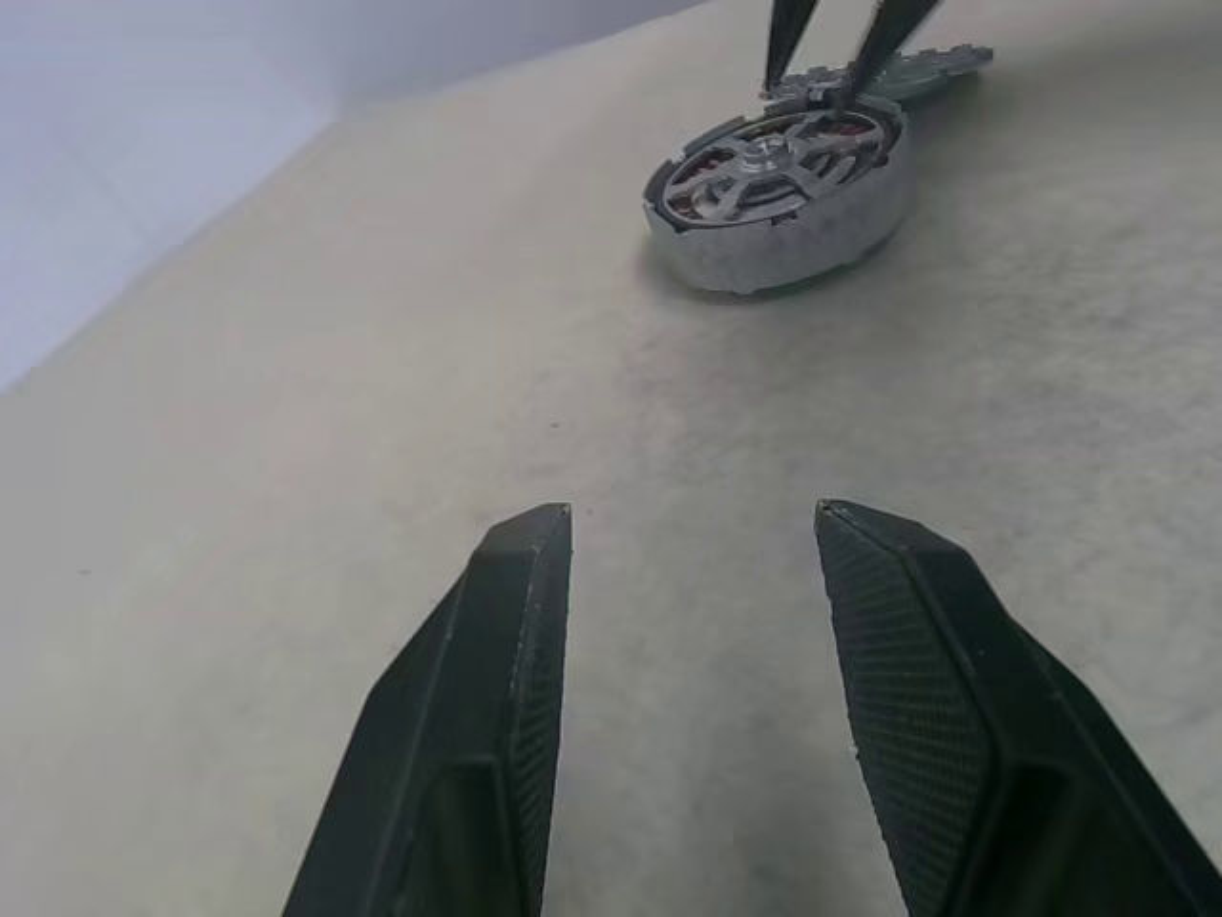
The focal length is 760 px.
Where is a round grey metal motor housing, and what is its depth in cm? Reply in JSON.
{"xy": [783, 195], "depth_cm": 23.1}
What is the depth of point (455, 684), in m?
0.066
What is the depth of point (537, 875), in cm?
7.2
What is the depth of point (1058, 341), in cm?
18.0
